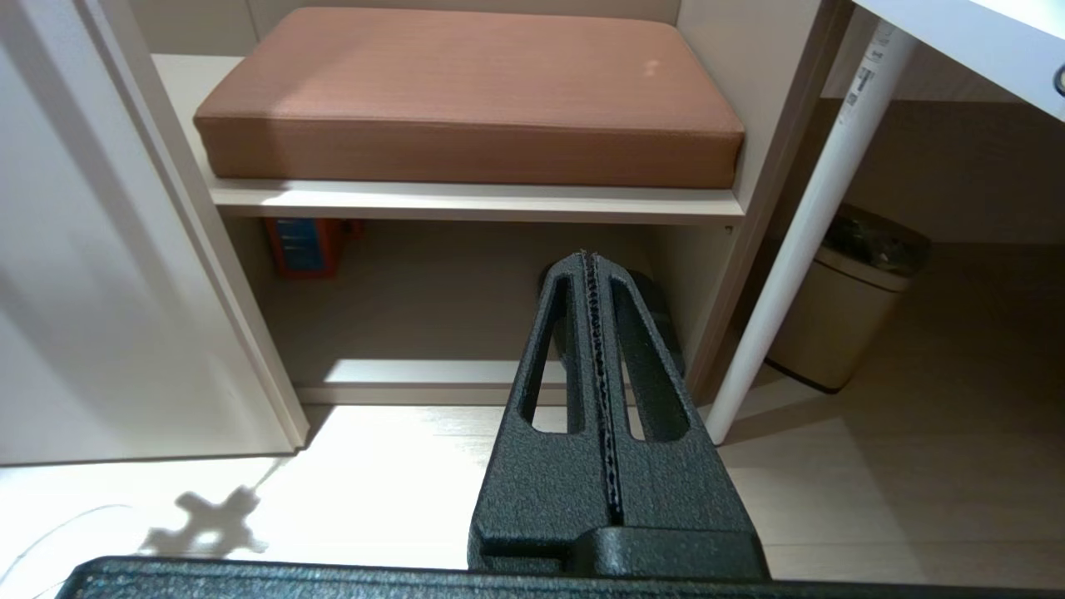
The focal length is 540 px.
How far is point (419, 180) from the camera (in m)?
0.700
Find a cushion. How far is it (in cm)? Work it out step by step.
Position in the image: (378, 94)
Edges: (213, 90), (725, 102)
Size in the image = √((725 − 213)² + (102 − 90)²) = 512 px
Actual size ≈ 66.4 cm
Distance = focal length × actual size ÷ size in the image = 540 × 66.4 ÷ 512 = 70.0 cm
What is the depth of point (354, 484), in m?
0.841
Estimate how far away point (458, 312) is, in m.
1.029
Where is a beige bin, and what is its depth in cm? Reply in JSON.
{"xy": [852, 289], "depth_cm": 86.0}
